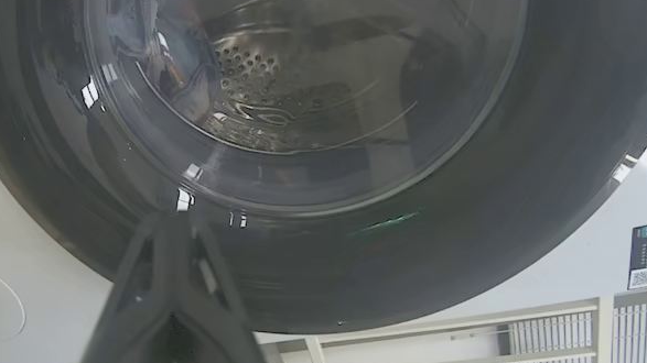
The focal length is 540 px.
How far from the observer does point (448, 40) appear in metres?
0.39

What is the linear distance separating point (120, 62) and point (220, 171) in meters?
0.12

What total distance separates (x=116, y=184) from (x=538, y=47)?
31.0 cm

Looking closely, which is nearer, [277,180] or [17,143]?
[17,143]

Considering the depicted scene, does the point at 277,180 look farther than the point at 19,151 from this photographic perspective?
Yes

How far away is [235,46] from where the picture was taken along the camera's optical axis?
39.7cm

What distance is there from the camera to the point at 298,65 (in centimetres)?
40.4

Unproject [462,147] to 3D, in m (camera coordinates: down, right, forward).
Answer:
(-0.024, 0.098, 0.416)

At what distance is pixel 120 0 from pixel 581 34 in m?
0.31

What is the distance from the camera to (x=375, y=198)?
43.4cm

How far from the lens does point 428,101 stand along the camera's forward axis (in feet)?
1.34

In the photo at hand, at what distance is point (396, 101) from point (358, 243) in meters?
0.11

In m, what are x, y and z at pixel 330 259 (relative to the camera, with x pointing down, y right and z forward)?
(0.062, 0.006, 0.441)

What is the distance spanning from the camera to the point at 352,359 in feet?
6.29

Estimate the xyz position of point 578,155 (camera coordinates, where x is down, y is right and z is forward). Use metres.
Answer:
(-0.018, 0.166, 0.400)

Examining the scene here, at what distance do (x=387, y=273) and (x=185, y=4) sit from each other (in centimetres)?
25.8

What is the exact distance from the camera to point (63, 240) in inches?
15.96

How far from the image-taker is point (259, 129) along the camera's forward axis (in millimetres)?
426

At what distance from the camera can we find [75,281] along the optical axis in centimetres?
48.9

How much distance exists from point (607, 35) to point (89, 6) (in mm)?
342
